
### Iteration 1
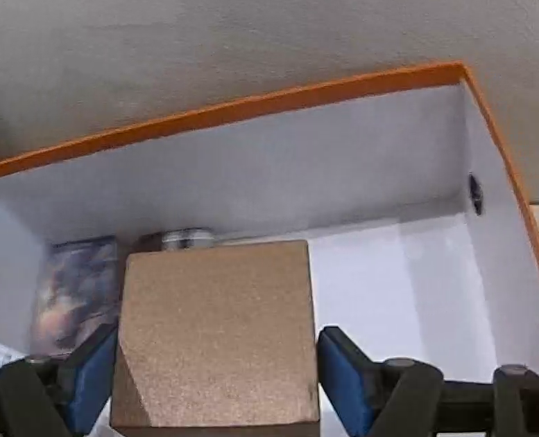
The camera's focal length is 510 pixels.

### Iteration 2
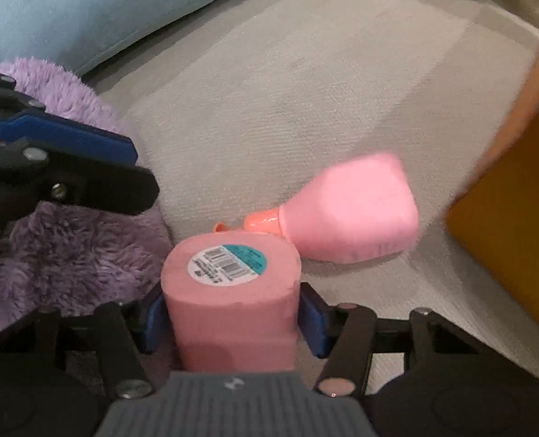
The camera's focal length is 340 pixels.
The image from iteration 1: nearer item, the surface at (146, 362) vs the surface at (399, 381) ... The surface at (399, 381)
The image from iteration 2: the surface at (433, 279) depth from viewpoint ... 127 millimeters
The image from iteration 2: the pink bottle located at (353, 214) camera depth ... 126 millimeters
